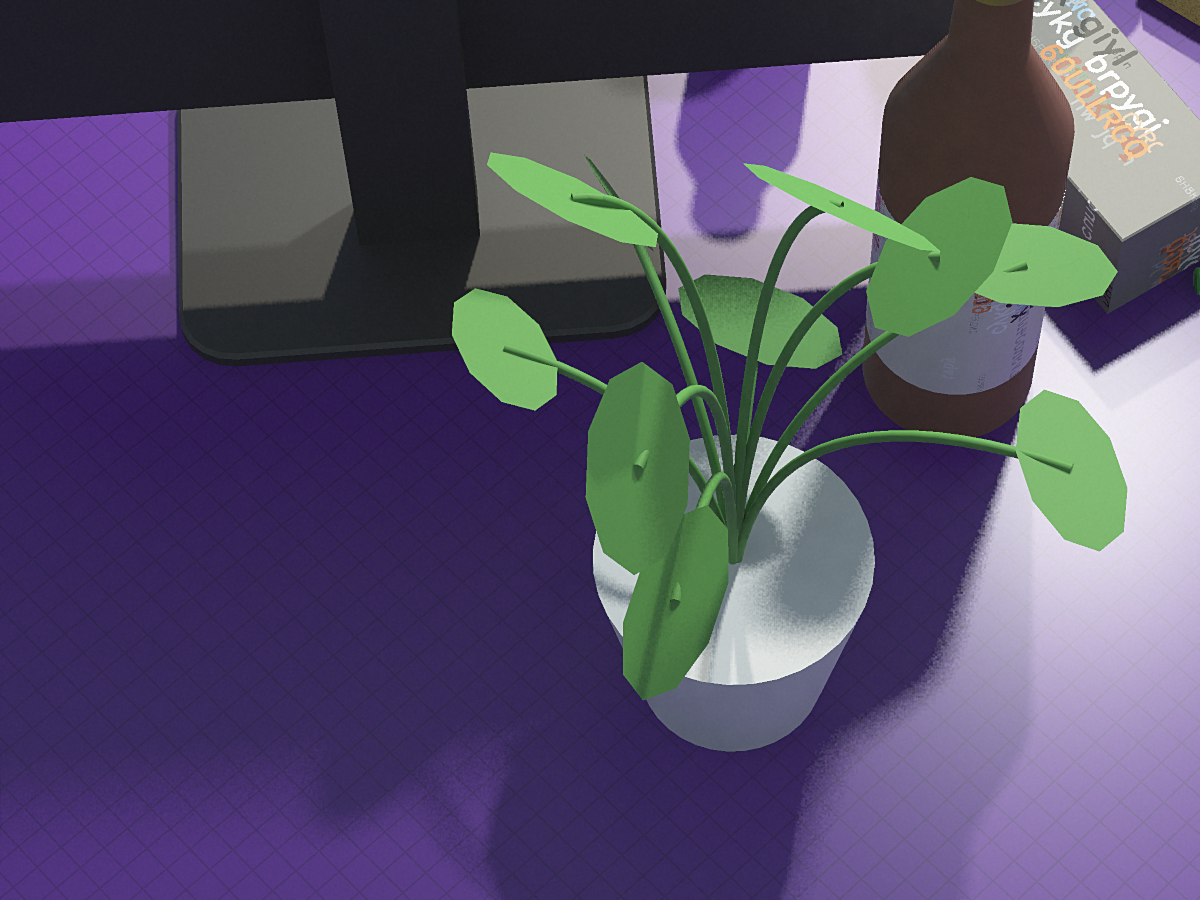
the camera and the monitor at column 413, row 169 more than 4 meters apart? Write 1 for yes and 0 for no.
0

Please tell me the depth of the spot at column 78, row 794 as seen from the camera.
1.4 meters

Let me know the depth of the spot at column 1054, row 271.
1.2 meters

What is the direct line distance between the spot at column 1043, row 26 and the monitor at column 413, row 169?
0.3 meters

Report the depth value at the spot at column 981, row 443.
1.2 meters

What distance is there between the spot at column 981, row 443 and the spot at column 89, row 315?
0.5 meters

